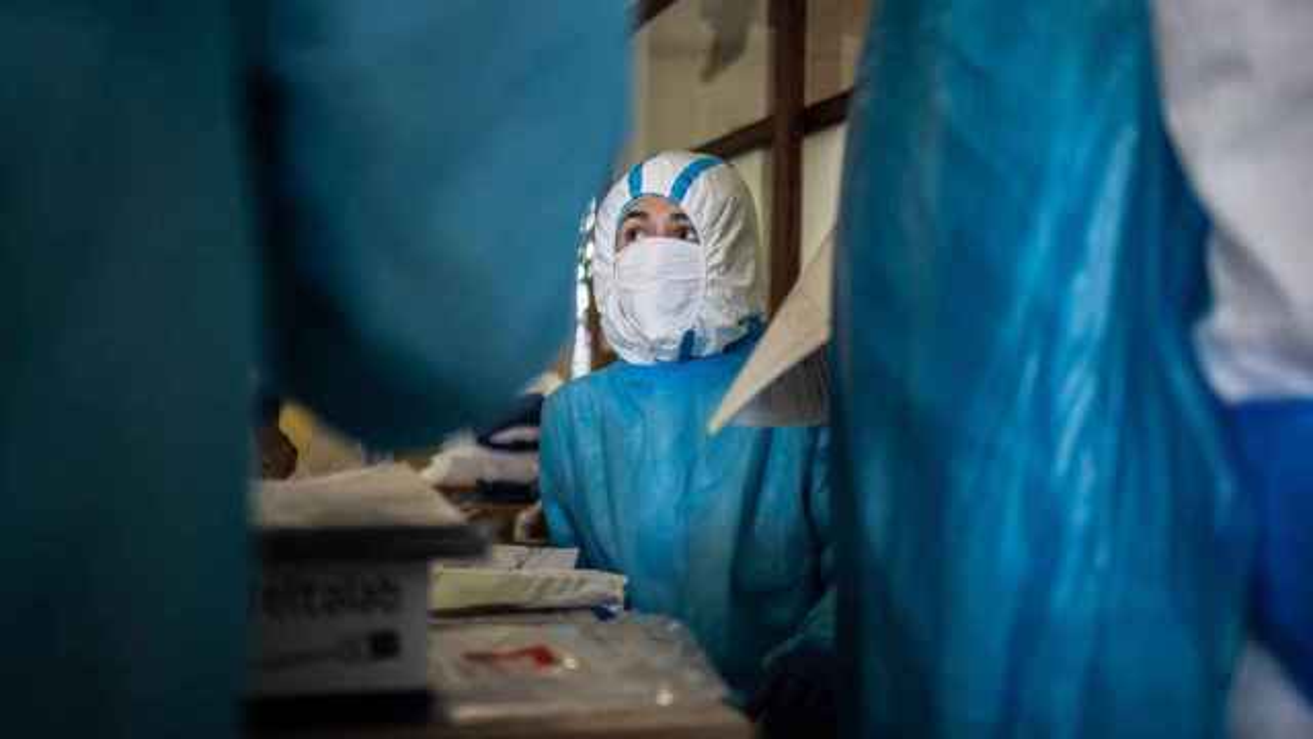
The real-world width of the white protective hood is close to 0.24 meters.
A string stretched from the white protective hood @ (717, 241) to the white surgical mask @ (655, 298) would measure 0.12 meters.
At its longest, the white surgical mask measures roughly 0.19 meters.
